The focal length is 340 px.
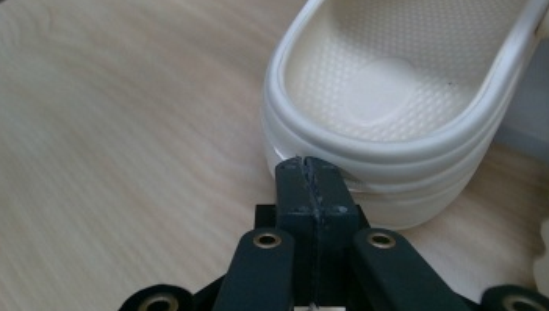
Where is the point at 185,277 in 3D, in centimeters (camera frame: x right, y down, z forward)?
(-3.9, 5.3, 14.7)

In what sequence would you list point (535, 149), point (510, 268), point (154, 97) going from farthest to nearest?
point (154, 97), point (535, 149), point (510, 268)

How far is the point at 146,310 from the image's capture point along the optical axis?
55 mm

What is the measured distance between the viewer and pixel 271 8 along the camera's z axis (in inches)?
9.67

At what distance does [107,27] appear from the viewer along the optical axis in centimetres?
26.6

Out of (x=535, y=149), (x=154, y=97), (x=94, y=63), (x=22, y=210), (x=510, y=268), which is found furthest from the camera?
(x=94, y=63)

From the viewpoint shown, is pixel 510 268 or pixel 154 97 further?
pixel 154 97

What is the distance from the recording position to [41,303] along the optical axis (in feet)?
0.49

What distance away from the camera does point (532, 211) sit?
5.48 inches

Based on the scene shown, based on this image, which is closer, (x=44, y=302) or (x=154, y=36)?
(x=44, y=302)

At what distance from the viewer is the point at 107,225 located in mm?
167

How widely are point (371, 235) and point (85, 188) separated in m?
0.16

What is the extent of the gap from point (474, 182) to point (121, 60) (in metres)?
0.23

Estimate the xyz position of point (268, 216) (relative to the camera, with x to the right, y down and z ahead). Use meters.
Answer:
(-0.002, 0.016, 0.089)

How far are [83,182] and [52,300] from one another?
62 mm

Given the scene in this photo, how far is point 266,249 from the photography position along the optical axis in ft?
0.23

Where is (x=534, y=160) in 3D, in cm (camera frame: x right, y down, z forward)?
(11.7, 0.2, 15.1)

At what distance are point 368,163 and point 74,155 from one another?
174mm

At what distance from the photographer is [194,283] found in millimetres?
144

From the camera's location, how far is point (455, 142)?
0.310 feet

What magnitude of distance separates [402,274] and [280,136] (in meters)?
0.07

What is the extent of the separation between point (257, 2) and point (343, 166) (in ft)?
0.63
